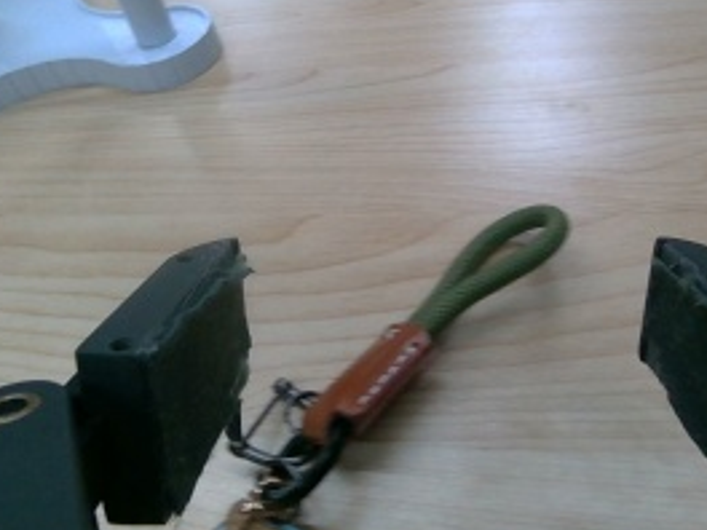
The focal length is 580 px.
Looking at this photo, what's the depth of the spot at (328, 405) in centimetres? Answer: 15.5
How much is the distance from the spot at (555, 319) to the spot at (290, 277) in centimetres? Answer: 9.0
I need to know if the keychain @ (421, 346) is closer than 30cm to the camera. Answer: yes
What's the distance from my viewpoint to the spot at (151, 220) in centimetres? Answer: 23.4
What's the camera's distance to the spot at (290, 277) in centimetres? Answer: 20.4
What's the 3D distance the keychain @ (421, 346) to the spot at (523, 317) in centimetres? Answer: 3.8
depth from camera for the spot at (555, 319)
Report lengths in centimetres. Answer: 17.6
